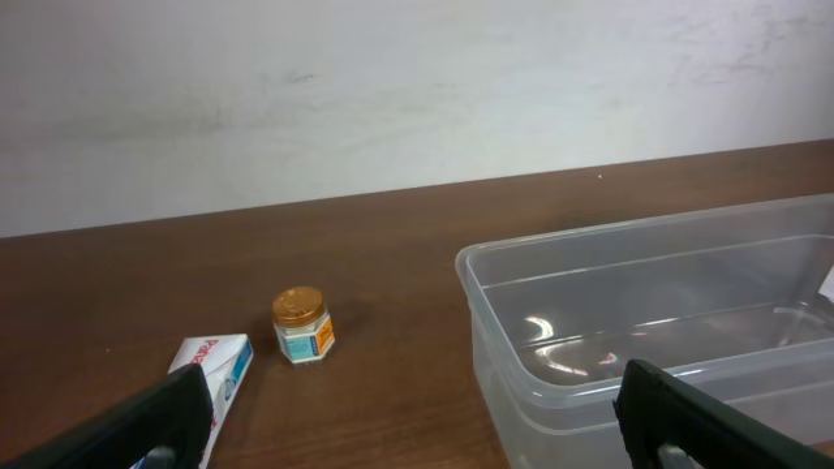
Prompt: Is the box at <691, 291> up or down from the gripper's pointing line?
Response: down

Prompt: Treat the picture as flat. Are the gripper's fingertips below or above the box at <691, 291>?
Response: below

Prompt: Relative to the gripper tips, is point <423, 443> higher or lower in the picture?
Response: lower

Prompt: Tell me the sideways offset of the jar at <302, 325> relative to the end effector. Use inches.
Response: 3.4 in to the left

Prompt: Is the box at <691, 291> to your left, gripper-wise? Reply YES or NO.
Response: NO

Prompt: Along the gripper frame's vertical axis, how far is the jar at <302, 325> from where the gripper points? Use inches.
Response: 5.0 in down

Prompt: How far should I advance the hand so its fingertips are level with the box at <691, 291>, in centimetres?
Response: around 21.2 cm

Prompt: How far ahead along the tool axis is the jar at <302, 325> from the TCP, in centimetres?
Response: around 18.5 cm

